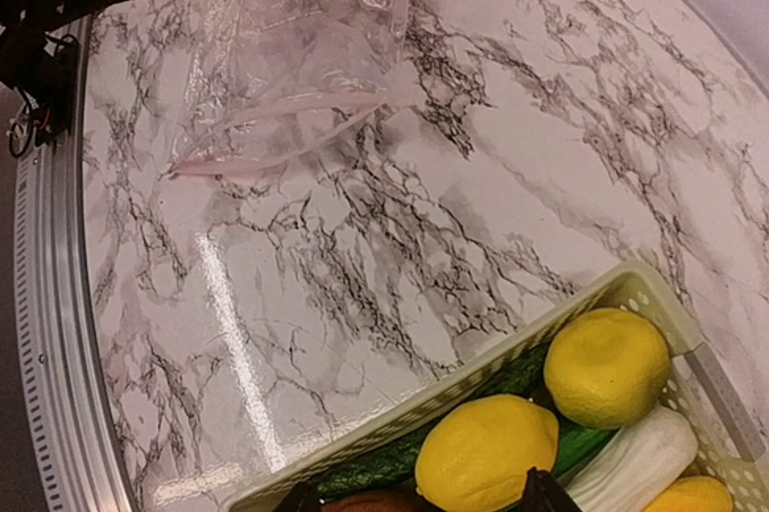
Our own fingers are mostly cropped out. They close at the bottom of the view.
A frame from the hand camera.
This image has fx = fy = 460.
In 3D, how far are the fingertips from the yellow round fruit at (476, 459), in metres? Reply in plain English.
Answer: The yellow round fruit at (476, 459) lies roughly 0.138 metres from the fingertips.
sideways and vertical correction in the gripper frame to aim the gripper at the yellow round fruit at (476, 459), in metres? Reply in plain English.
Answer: To line the gripper up with the yellow round fruit at (476, 459) in its own frame, it should move 0.033 metres to the right and 0.096 metres down.
